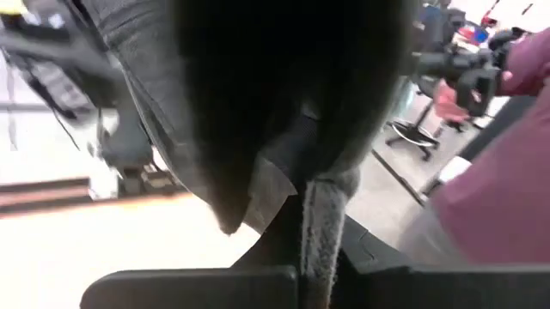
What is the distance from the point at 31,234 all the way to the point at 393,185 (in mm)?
2297

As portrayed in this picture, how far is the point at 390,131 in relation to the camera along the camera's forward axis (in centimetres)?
288.6

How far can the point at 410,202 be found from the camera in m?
2.198

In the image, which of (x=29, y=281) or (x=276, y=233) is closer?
(x=276, y=233)

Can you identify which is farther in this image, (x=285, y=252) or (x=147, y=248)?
(x=147, y=248)

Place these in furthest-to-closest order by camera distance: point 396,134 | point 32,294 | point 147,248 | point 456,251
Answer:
point 396,134, point 456,251, point 147,248, point 32,294

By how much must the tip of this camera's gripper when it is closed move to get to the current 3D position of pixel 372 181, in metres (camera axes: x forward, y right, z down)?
(2.176, 0.774, 0.180)

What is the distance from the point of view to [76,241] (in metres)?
0.526

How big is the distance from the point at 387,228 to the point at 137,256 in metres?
1.754

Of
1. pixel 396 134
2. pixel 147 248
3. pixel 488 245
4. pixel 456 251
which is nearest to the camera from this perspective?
pixel 147 248

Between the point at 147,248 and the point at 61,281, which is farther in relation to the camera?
the point at 147,248

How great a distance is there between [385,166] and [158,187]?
7.290ft

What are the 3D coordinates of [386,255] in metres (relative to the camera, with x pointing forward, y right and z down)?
(0.062, 0.024, 0.022)

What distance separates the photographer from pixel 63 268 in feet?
1.592

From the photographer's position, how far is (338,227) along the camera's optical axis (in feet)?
0.240

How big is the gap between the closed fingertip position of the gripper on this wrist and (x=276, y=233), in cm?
3.7

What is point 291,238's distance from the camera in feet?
0.235

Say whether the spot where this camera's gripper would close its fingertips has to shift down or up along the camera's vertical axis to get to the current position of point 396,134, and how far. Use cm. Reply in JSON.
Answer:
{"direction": "up", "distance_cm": 25.8}

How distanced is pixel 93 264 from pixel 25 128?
184.0cm

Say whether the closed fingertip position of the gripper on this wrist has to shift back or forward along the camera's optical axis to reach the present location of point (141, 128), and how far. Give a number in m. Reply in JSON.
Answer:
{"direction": "forward", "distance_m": 0.468}

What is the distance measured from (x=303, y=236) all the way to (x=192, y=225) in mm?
598

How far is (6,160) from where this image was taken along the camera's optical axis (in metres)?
0.618

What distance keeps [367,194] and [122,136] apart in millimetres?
1907

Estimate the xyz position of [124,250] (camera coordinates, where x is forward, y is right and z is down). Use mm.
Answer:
(539, -298, 181)

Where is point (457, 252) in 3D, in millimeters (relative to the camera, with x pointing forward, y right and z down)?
(758, 496, 263)

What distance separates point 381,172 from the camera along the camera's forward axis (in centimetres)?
242.9

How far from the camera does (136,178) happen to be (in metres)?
0.637
